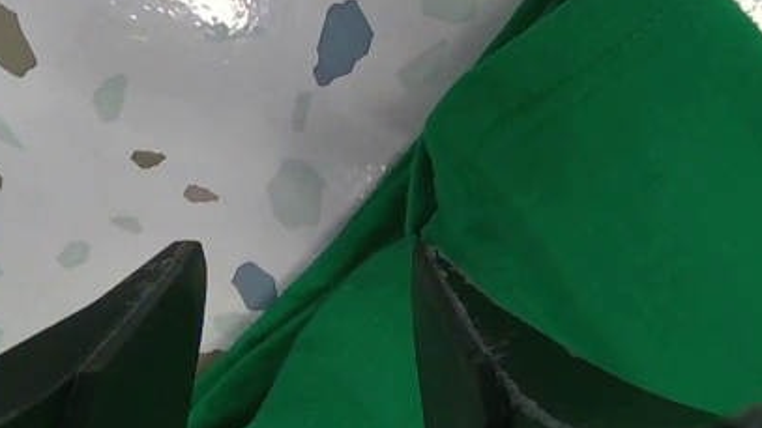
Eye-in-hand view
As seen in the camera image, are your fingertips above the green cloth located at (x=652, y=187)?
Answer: no
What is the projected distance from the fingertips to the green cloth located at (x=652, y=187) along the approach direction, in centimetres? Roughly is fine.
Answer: about 3 centimetres
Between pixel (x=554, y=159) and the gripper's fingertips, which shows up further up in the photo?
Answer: pixel (x=554, y=159)
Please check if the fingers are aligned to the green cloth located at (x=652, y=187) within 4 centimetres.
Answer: no
